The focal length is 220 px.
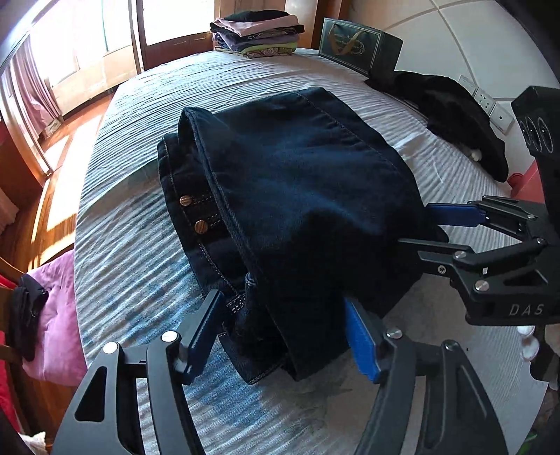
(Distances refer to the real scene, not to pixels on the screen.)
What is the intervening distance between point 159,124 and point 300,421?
37.0 cm

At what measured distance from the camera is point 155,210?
17.1cm

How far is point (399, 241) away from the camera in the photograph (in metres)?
0.121

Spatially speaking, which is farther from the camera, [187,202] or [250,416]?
[187,202]

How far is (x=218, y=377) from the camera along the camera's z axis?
110 mm

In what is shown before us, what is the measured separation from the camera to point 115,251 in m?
0.147

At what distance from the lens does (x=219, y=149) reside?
0.425 feet

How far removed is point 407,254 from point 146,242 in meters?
0.192

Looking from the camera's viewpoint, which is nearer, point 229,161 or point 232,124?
point 229,161

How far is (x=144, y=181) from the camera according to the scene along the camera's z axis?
189mm

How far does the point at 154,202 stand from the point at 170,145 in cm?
5.5

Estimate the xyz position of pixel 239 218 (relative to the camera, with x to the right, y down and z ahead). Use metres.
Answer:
(-0.018, -0.009, 0.105)

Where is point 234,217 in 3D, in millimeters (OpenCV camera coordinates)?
(-21, -10, 105)

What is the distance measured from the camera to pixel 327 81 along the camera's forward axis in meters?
0.393

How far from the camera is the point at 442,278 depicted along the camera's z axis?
15.7cm

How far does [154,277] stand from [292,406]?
0.427 ft

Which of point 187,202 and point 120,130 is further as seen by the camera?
point 120,130

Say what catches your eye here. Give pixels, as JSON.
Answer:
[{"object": "pink cushion", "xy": [58, 315]}]
